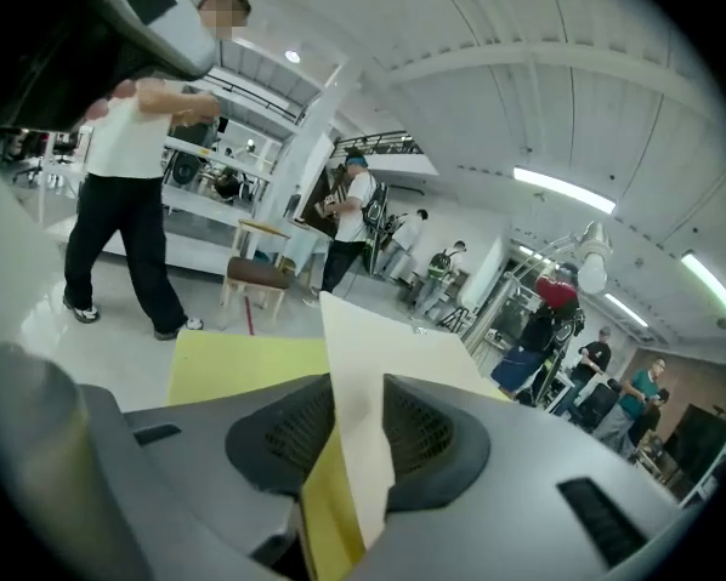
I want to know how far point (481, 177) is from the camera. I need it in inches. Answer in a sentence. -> In this image, the depth of point (481, 177) is roughly 102.2 inches.
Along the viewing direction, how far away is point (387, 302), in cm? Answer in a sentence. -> From the lens, point (387, 302) is about 360.4 centimeters away.
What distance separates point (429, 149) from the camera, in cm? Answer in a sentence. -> The camera sees point (429, 149) at a depth of 242.9 centimeters.
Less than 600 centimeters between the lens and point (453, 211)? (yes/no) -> yes
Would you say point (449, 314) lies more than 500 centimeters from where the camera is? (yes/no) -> no
